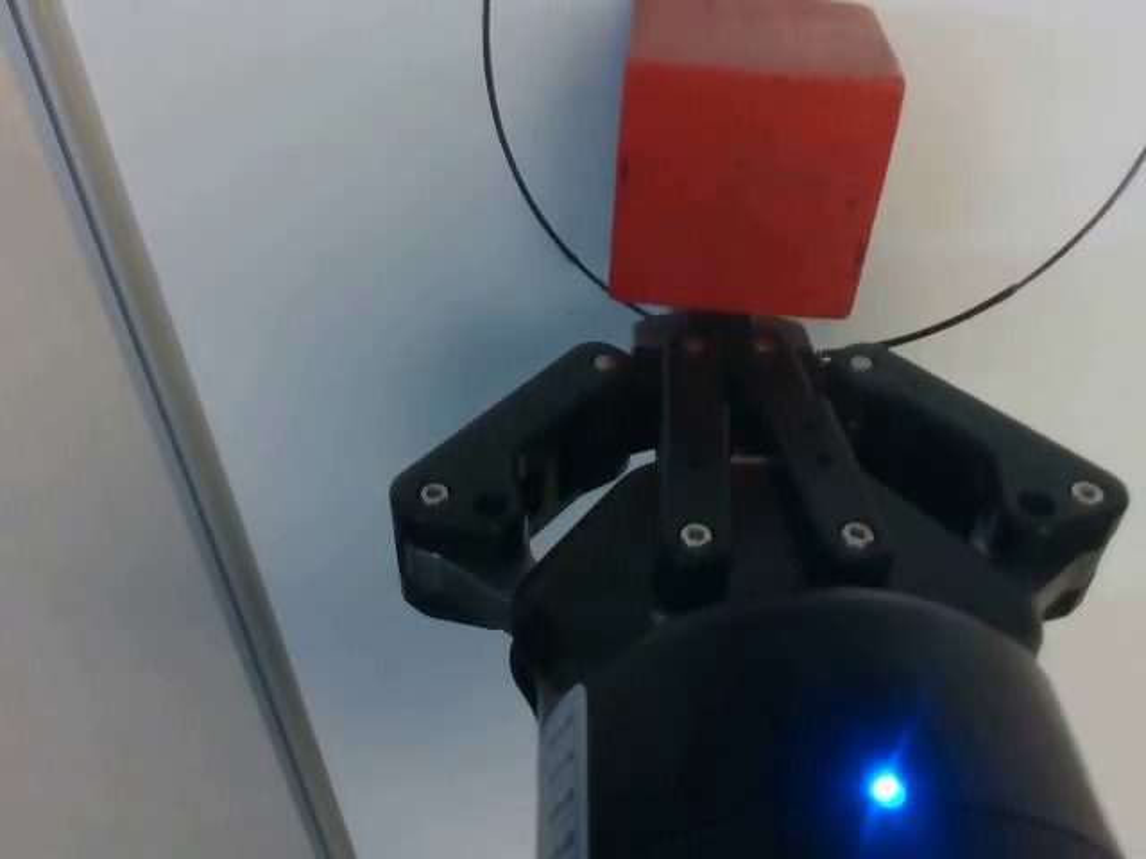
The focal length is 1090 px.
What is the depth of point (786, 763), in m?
0.10
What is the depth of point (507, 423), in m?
0.18
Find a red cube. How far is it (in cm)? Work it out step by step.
Pixel: (761, 102)
Opposite edges: (619, 142), (887, 165)
Apparent size = sqrt((887 - 619)**2 + (165 - 142)**2) = 269 px
Physical size ~ 4.4 cm
Distance = focal length * physical size / apparent size = 1090 * 4.4 / 269 = 17.8 cm
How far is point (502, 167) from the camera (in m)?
0.26
